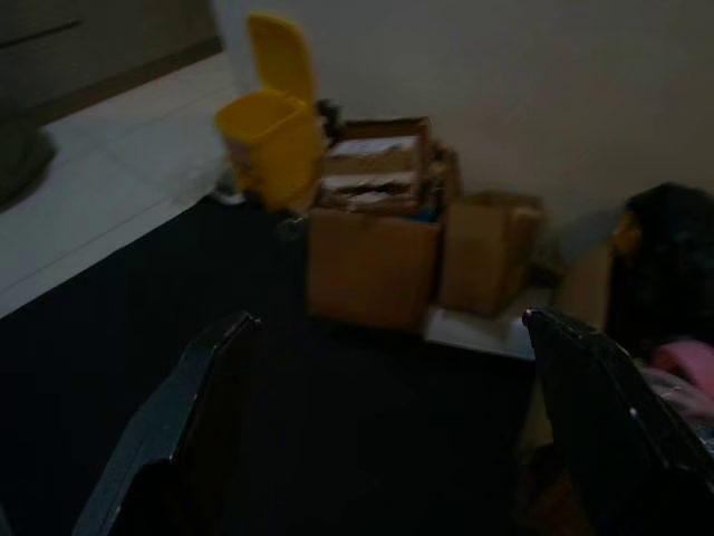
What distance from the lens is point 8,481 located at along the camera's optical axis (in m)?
0.863

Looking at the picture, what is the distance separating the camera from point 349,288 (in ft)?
3.132

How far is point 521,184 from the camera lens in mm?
967

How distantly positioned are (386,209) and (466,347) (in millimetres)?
332

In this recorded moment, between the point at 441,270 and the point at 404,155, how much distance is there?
0.235m

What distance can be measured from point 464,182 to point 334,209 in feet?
1.116

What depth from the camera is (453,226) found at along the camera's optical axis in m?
0.858

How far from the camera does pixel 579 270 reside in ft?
2.467

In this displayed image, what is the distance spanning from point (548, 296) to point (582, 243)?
135 mm

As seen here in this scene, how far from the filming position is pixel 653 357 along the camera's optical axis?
0.606 m

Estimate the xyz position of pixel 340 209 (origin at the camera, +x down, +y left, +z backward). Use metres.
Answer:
(-0.113, 0.043, -0.896)

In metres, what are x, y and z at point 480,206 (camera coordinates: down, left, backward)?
(-0.112, -0.217, -0.838)

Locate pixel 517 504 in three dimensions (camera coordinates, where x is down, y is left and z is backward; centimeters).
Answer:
(41.1, -26.7, -78.2)

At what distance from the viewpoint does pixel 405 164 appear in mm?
857

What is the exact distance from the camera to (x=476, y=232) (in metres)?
0.840

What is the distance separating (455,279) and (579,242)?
29.5 cm

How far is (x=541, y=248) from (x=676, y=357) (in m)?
0.469

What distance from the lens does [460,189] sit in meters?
1.039
